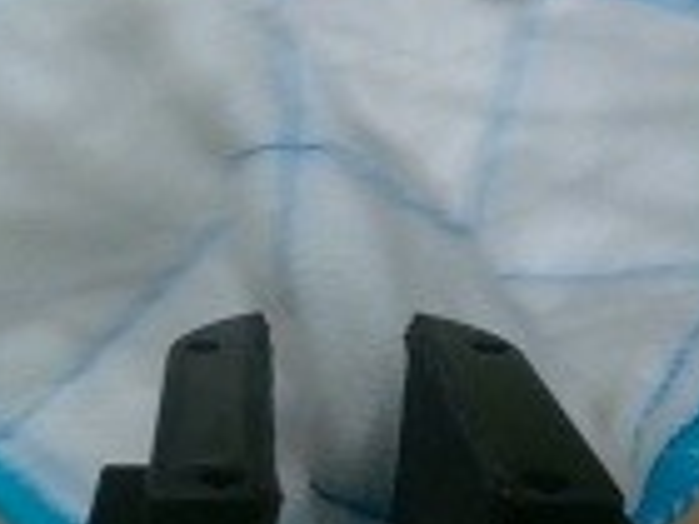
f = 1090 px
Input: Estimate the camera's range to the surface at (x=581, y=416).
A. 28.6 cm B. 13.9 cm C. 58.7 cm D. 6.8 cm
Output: B
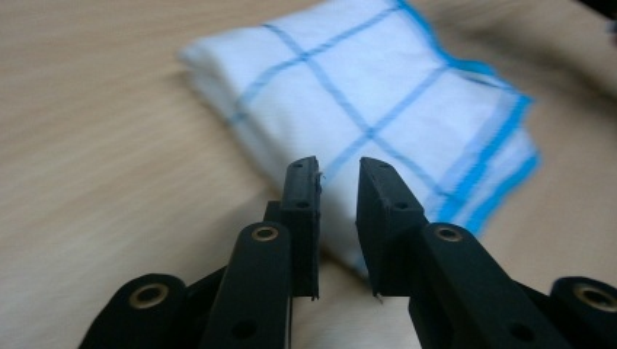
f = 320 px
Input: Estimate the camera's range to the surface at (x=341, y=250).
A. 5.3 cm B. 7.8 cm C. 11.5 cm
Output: C
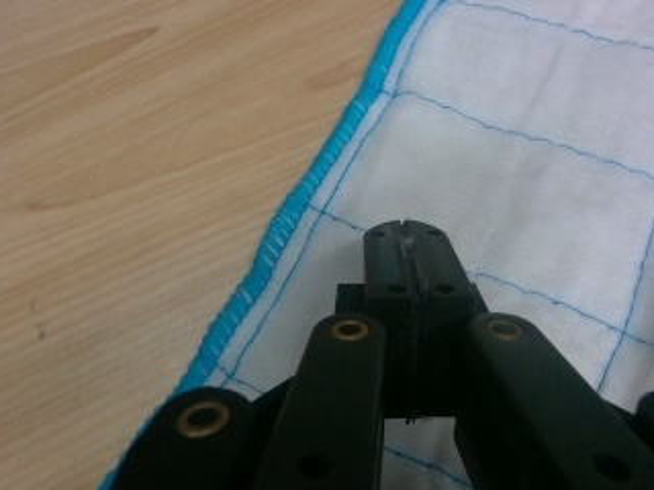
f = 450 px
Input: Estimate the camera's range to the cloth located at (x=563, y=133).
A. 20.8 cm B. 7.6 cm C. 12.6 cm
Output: C
